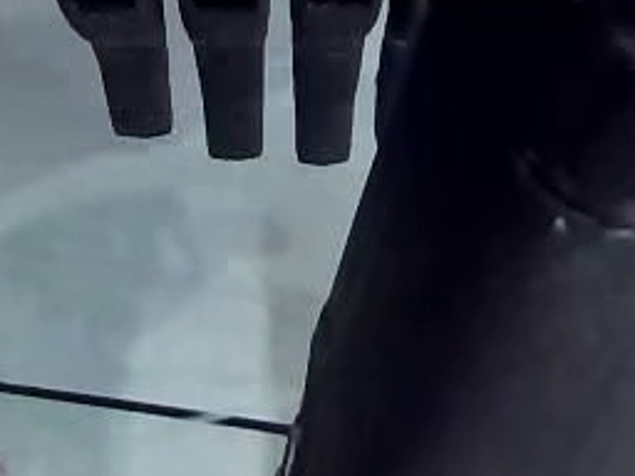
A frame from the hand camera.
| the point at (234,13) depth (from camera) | 131 mm |
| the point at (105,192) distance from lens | 368 mm |
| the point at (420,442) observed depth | 67 mm |
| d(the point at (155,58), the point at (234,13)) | 20 mm |
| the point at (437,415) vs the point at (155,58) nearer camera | the point at (437,415) |
